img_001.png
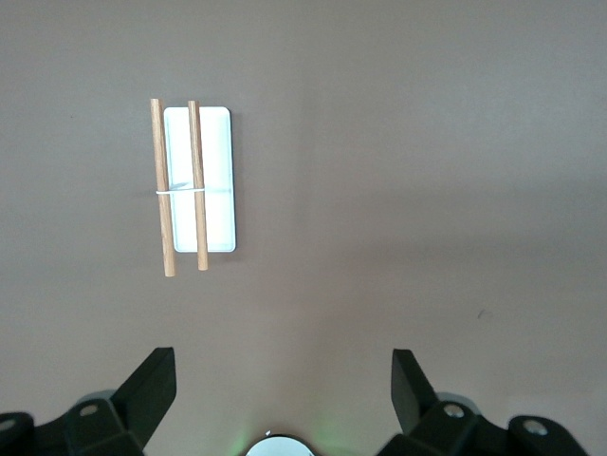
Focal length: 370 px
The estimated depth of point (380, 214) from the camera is 0.634 m.
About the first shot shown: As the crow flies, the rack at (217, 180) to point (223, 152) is 0.048 m.
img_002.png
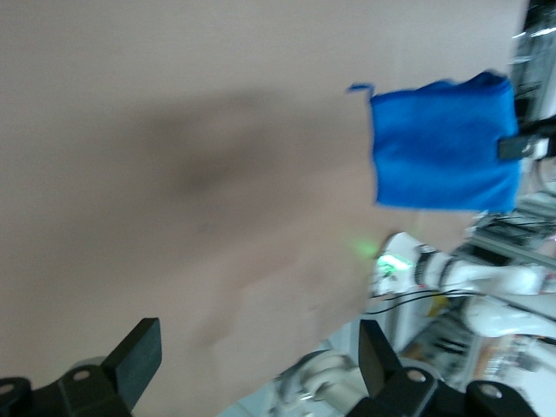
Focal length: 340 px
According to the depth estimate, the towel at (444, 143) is 0.389 m from the camera.
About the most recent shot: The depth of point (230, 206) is 0.657 m.
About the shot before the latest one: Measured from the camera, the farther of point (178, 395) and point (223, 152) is point (178, 395).
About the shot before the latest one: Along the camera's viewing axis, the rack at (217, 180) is 0.613 m out.
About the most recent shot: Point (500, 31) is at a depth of 1.165 m.
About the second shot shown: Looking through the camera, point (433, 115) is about 0.387 m away.
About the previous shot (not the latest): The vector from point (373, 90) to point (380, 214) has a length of 0.203 m.
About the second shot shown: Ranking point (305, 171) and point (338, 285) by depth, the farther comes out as point (338, 285).
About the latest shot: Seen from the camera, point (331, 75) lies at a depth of 0.724 m.
